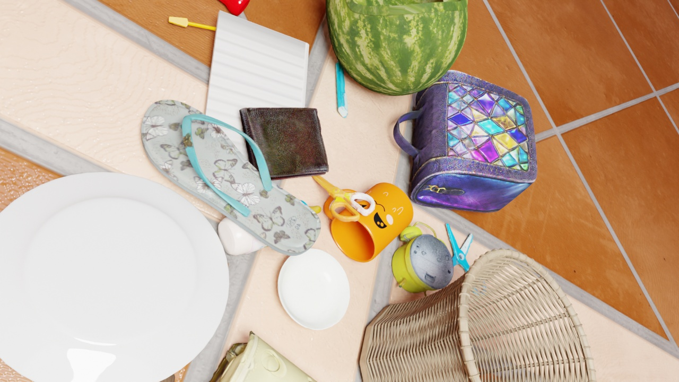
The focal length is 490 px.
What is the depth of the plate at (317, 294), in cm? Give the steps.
Edge pixels: (314, 248), (314, 330)
Real size ≈ 10.5 cm
Size in pixels = 330 - 248 = 82 px
Distance from the camera = focal length * real size / size in pixels = 490 * 10.5 / 82 = 62.7 cm
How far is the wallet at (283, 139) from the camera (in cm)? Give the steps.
Edge pixels: (243, 132), (321, 132)
Real size ≈ 10.7 cm
Size in pixels = 321 - 243 = 78 px
Distance from the camera = focal length * real size / size in pixels = 490 * 10.7 / 78 = 67.2 cm
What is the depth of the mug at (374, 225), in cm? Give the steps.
Edge pixels: (330, 233), (413, 207)
Real size ≈ 12.4 cm
Size in pixels = sqrt((413 - 330)^2 + (233 - 207)^2) = 87 px
Distance from the camera = focal length * real size / size in pixels = 490 * 12.4 / 87 = 69.8 cm
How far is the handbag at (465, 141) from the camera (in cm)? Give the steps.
Edge pixels: (395, 141), (535, 141)
Real size ≈ 23.4 cm
Size in pixels = 535 - 395 = 140 px
Distance from the camera = focal length * real size / size in pixels = 490 * 23.4 / 140 = 81.9 cm
